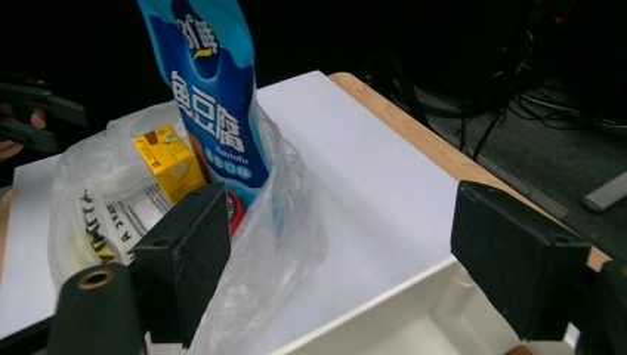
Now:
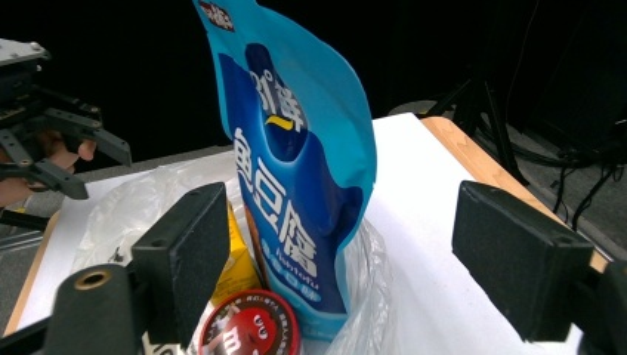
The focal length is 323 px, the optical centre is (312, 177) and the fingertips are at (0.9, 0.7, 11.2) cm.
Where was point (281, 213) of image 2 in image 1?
[215, 118]
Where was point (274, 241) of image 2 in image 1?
[213, 142]
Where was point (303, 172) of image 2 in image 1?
[222, 78]
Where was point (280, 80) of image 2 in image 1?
[197, 16]
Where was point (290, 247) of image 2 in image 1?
[224, 136]
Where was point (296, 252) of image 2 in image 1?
[228, 136]
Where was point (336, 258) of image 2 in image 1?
[251, 123]
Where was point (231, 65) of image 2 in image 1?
[161, 23]
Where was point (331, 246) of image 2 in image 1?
[245, 114]
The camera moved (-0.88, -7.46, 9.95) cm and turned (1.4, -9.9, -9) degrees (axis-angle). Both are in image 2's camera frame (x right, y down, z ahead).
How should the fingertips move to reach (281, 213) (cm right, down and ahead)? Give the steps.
In image 1: (215, 118)
Lens distortion: small
With the camera's turn undone = (215, 118) rotated by (-1.4, 9.9, 9) degrees = (283, 118)
Shift in y = 118 − 213 = -95 px
Pixels from centre = 118 − 177 = -59 px
Depth = (focal length × move down − pixels from centre × move ahead) / shift = (323 × (-7.46) − (-59) × 9.95) / (-95) = (-2409.58 − (-587.05)) / (-95) = -1822.53 / (-95) = 19.2 cm
Right of the camera = (x − centre x) × depth / focal length = (281 − 312) × 19.2 / 323 = -1.8 cm
Down from the camera = (y − centre y) × depth / focal length = (213 − 177) × 19.2 / 323 = 2.1 cm
Offset = (right, down, depth) − fingertips = (-1.8, 2.1, 19.2) − (0.9, 0.7, 11.2) = (-2.7, 1.4, 8.0) cm
If I closed now, would that point be between the fingertips? no
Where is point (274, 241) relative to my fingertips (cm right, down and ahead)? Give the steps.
In image 1: (213, 142)
Lens distortion: small
With the camera's turn undone = (213, 142) rotated by (-1.4, 9.9, 9) degrees = (277, 141)
Shift in y = 141 − 241 = -100 px
Pixels from centre = 141 − 177 = -36 px
Depth = (focal length × move down − pixels from centre × move ahead) / shift = (323 × (-7.46) − (-36) × 9.95) / (-100) = (-2409.58 − (-358.2)) / (-100) = -2051.38 / (-100) = 20.5 cm
Right of the camera = (x − centre x) × depth / focal length = (274 − 312) × 20.5 / 323 = -2.4 cm
Down from the camera = (y − centre y) × depth / focal length = (241 − 177) × 20.5 / 323 = 4.1 cm
Offset = (right, down, depth) − fingertips = (-2.4, 4.1, 20.5) − (0.9, 0.7, 11.2) = (-3.3, 3.4, 9.3) cm
If I closed now, would that point be between the fingertips? no
